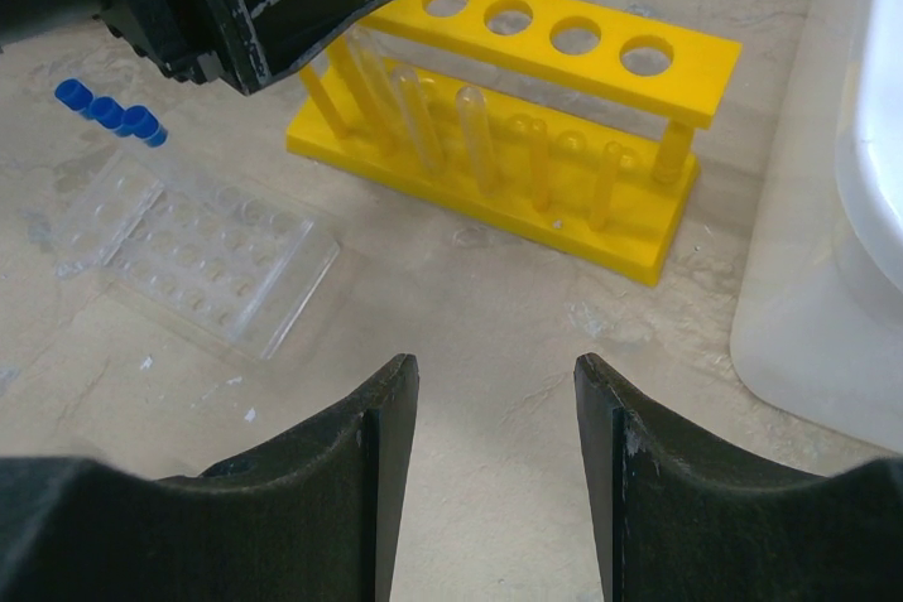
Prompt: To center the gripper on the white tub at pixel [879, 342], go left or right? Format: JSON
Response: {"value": "right"}

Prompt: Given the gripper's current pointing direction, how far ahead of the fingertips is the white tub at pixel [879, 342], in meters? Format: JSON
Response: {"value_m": 0.009}

